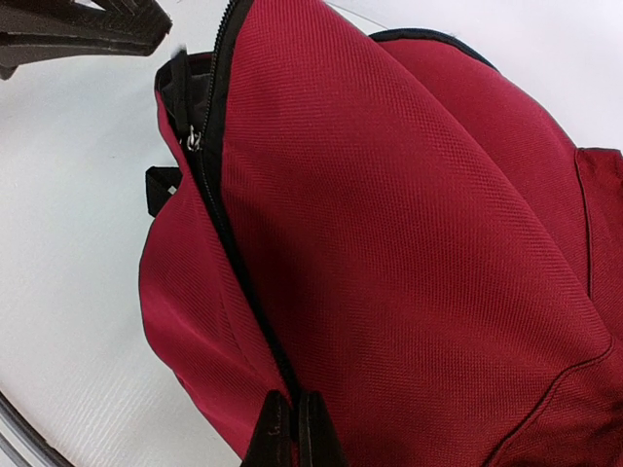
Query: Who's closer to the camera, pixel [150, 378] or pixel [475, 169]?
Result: Pixel [475, 169]
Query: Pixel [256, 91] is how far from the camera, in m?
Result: 0.09 m
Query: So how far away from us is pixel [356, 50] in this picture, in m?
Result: 0.09 m
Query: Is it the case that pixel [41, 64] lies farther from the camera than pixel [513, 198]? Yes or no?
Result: Yes
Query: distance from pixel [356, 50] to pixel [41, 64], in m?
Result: 0.46 m
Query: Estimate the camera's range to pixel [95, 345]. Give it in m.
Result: 0.19 m
